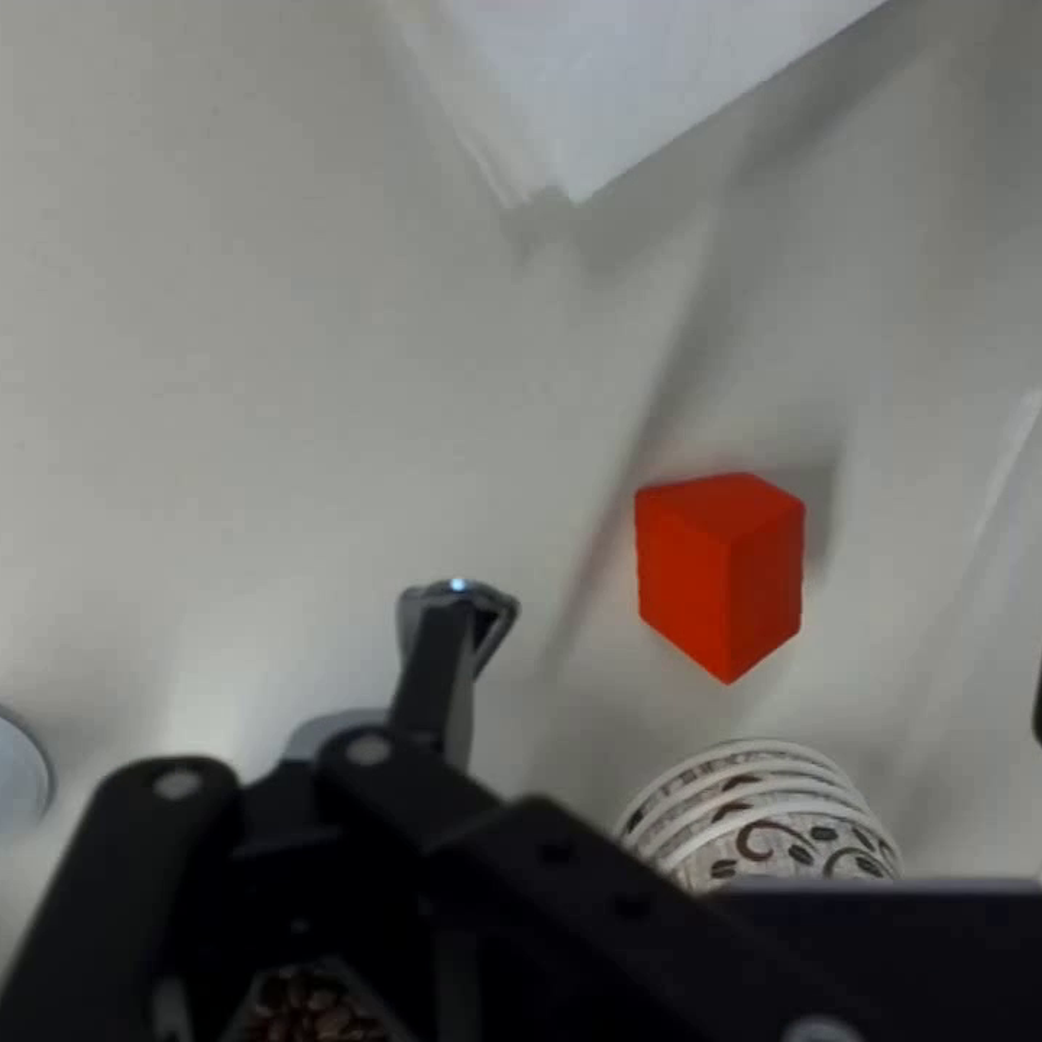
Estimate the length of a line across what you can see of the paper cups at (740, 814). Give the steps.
Actual size ≈ 7.6 cm
Opposite edges: (616, 823), (867, 806)
Size in the image = √((867 − 616)² + (823 − 806)²) = 252 px
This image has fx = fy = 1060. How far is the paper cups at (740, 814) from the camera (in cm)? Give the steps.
Depth = focal length × actual size ÷ size in the image = 1060 × 7.6 ÷ 252 = 32.0 cm
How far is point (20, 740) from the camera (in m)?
0.270
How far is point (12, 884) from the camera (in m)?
0.292
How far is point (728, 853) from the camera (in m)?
0.292
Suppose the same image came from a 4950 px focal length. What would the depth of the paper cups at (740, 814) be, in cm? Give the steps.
Depth = focal length × actual size ÷ size in the image = 4950 × 7.6 ÷ 252 = 149.3 cm
